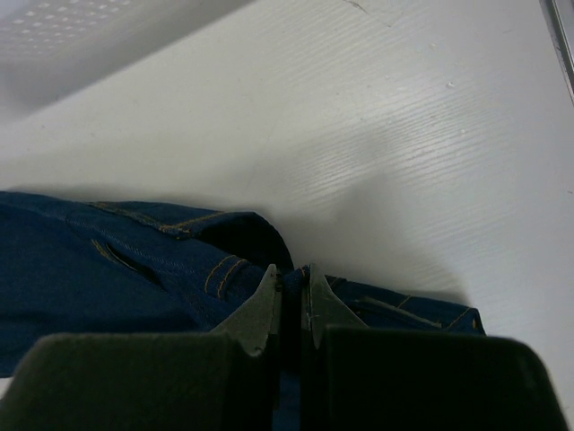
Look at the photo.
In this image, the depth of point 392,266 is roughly 254 millimetres.
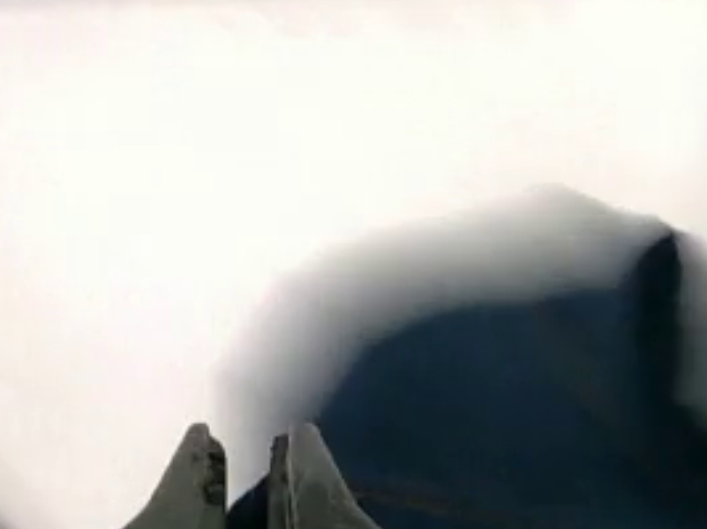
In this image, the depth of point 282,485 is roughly 116 millimetres.
